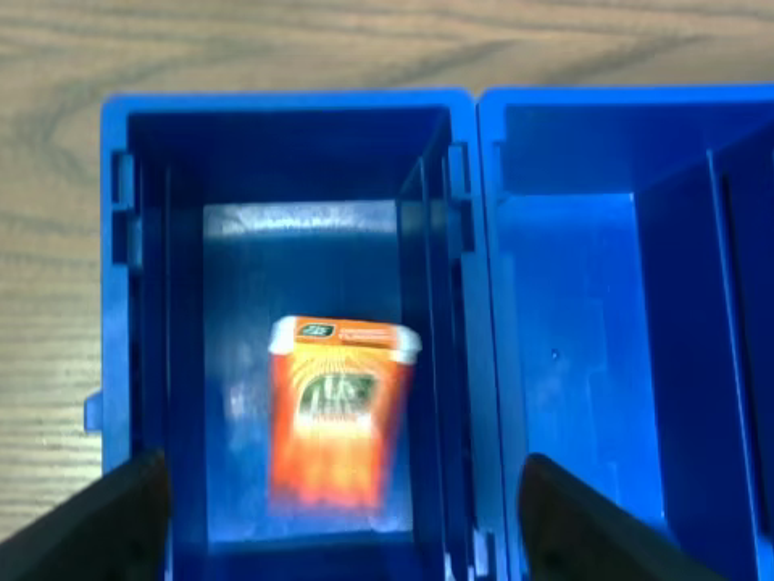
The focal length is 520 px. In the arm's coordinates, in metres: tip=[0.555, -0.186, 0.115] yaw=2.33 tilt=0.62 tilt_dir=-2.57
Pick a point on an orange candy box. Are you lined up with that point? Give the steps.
Orange candy box: at (337, 423)
Spot straight below the gripper: (320, 437)
Gap right in the picture ≈ 0.006 m
Gap up in the picture ≈ 0.004 m
Picture right, in the arm's axes = (cos(yaw), sin(yaw)) = (cos(2.33), sin(2.33)) = (-0.688, 0.725)
Picture up, in the arm's axes = (-sin(yaw), cos(yaw)) = (-0.725, -0.688)
Move = gap right × picture right + gap up × picture up = 0.006 × (-0.688, 0.725) + 0.004 × (-0.725, -0.688) = (-0.007, 0.002) m
Target = tip + move = (0.555, -0.186) + (-0.007, 0.002) = (0.548, -0.184) m
Length of the move = √((-0.007)² + 0.002²) = 0.007 m
Lined up (within 0.02 m)? 0.007 < 0.02, so yes
